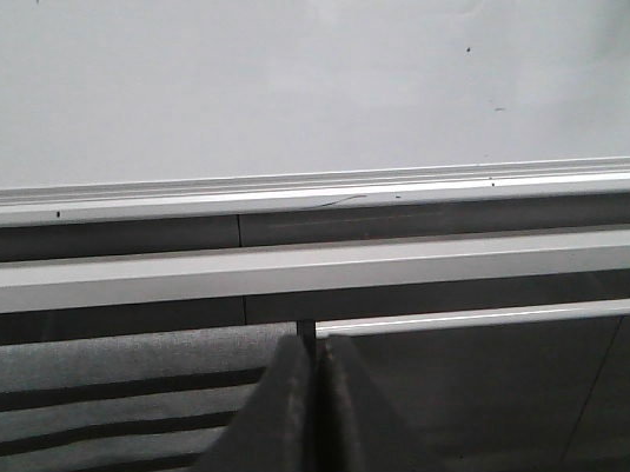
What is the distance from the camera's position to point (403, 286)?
0.340 metres

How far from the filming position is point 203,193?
283 millimetres

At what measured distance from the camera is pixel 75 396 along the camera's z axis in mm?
350

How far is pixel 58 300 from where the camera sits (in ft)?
1.000

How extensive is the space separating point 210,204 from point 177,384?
0.429ft

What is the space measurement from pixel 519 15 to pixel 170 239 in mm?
199

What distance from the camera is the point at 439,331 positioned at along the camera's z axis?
1.210 feet

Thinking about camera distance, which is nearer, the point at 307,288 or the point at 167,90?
the point at 167,90

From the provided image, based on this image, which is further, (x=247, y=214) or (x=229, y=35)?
(x=247, y=214)

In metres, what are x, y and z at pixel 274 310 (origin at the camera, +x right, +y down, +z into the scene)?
(-0.023, 0.043, 0.341)

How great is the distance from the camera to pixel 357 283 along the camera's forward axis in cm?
32.6

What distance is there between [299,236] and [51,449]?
0.215m

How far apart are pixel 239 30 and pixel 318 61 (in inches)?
1.42

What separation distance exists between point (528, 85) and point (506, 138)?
0.091ft

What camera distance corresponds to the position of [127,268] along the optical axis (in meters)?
0.306

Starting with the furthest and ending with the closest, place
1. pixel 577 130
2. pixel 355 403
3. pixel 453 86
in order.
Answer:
pixel 577 130 > pixel 453 86 > pixel 355 403

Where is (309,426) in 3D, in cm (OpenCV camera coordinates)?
(-0.1, 2.9, 9.1)

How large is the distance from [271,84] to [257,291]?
0.391ft

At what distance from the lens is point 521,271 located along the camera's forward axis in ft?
1.093

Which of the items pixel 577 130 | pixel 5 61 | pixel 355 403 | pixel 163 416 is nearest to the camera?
pixel 355 403

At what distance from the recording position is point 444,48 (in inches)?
9.90

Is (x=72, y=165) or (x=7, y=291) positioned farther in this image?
(x=7, y=291)

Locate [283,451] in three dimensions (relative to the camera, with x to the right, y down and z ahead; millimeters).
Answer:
(-4, 27, 74)
